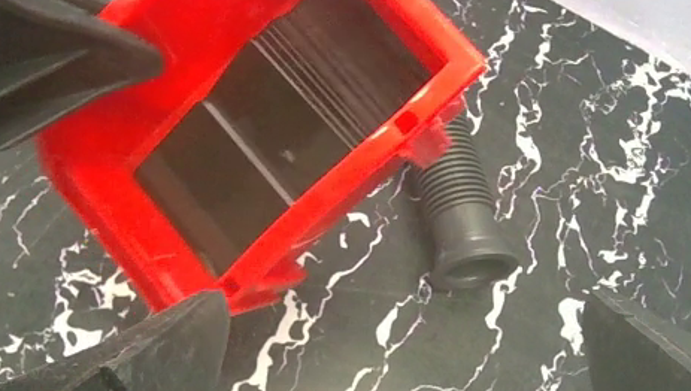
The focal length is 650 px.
Camera distance of the point at (605,17) in inches? Digits only. -> 23
what's the real distance the point at (67,339) to the point at (487,206)
In inches, please. Digits only. -> 10
What distance is the point at (18,158) from the camera at in inches? Digits only. -> 17
